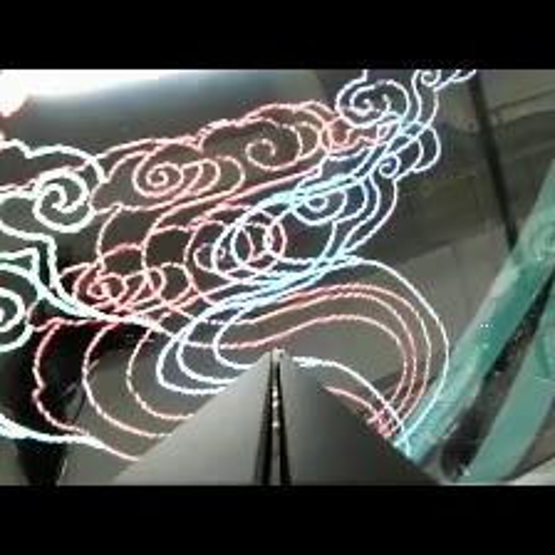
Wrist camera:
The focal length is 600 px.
Q: From the camera's point of view, which is nearer: the point at (476, 315) or the point at (90, 305)? Reply in plain English.
A: The point at (90, 305) is closer to the camera.
Q: Are the camera and the point at (375, 464) less than 10 in apart? Write 1 for yes and 0 for no.
A: 1
Q: Depth estimate for the point at (209, 343), please. Reply in plain English.
A: Looks like 14.8 in.
Q: Estimate the distance between the camera and the point at (199, 115). Reply in plain English.
A: About 14.6 in.
Q: how far away is the point at (397, 298) from the point at (375, 464)
Reply in plain English.
A: Best guess: 12.4 in.
Q: How much distance lies between the point at (90, 305) and the point at (476, 315), point to point? Reply in plain English.
A: Estimated: 10.8 in.
Q: Is the point at (506, 167) at less than 7 in from the camera? Write 1 for yes and 0 for no.
A: 0
Q: What distance separates the point at (397, 298) from the camera? Reply in plain English.
A: Approximately 16.4 in.
